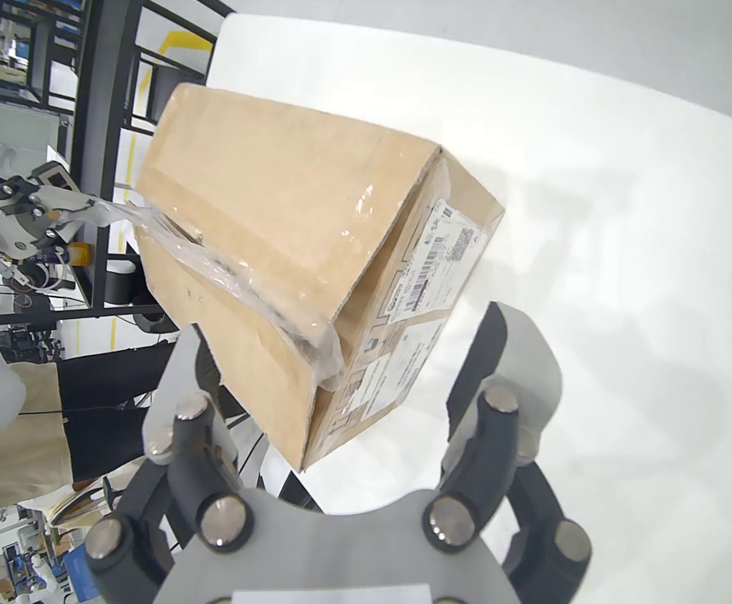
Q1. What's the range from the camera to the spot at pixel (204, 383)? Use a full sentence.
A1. In camera coordinates, the spot at pixel (204, 383) has a depth of 3.6 inches.

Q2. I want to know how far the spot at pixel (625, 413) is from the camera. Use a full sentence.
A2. In camera coordinates, the spot at pixel (625, 413) has a depth of 9.3 inches.

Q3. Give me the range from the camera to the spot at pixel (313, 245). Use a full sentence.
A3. The distance between the lens and the spot at pixel (313, 245) is 7.0 inches.

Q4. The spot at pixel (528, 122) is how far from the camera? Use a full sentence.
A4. The camera is separated from the spot at pixel (528, 122) by 10.3 inches.

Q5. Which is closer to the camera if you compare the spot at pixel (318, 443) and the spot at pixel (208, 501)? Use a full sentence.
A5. Between the spot at pixel (318, 443) and the spot at pixel (208, 501), the one more in the foreground is the spot at pixel (208, 501).

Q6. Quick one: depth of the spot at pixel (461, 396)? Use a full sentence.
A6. The estimated depth of the spot at pixel (461, 396) from the camera is 3.6 inches.

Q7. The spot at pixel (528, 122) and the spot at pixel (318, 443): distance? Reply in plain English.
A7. Straight-line distance, the spot at pixel (528, 122) to the spot at pixel (318, 443): 12.6 inches.

